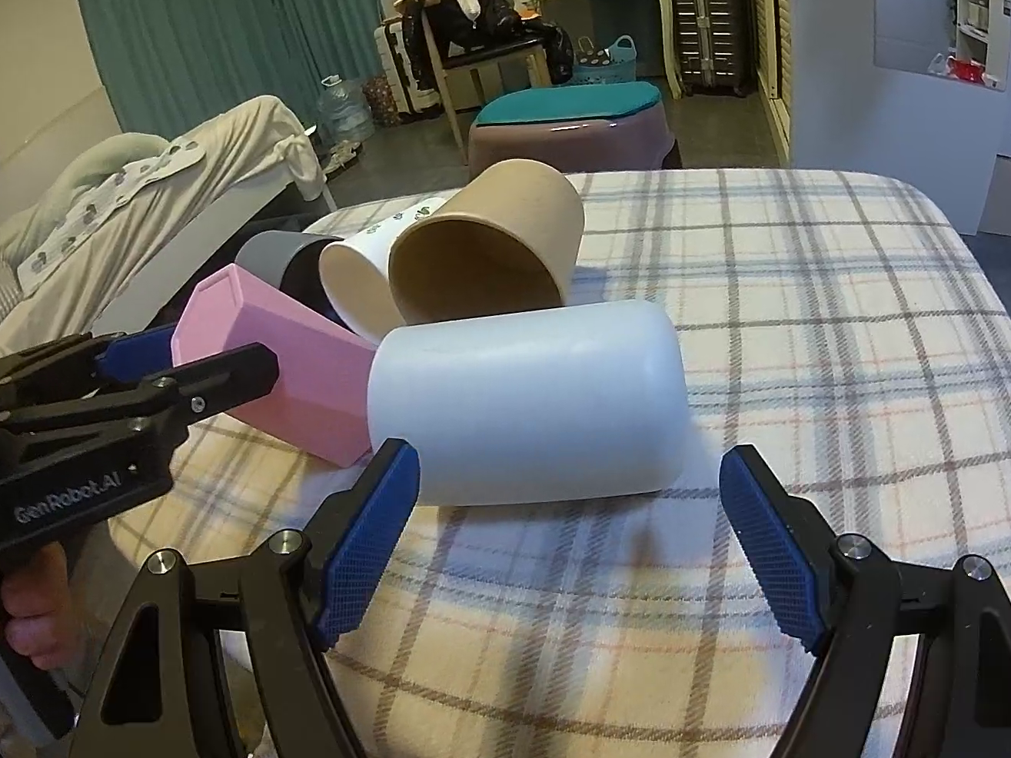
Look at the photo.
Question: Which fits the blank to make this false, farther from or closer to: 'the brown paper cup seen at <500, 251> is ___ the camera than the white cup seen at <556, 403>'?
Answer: Closer to.

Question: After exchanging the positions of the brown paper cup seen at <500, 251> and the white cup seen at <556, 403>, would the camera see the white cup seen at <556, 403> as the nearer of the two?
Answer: No.

